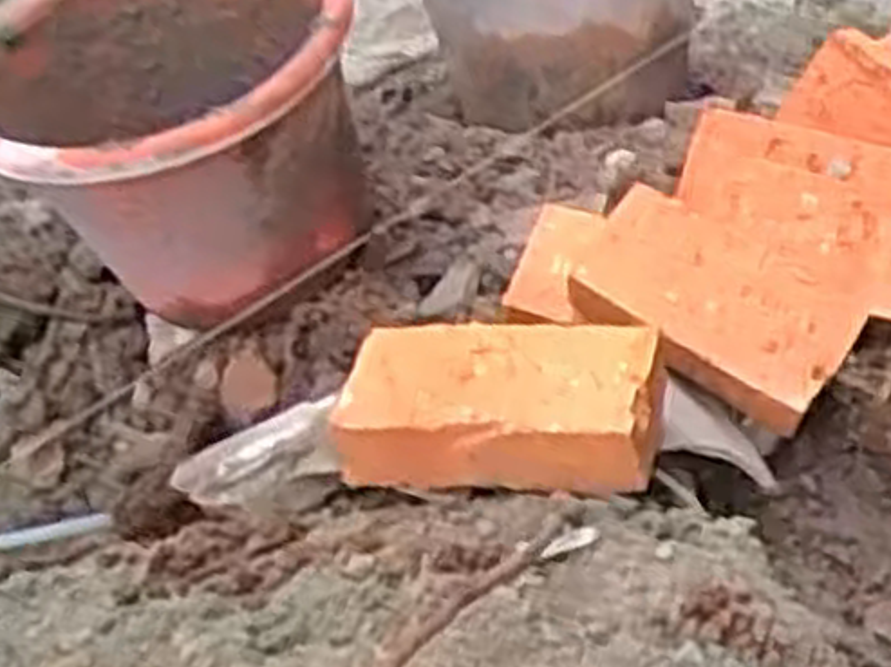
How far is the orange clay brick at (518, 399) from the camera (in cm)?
72.6
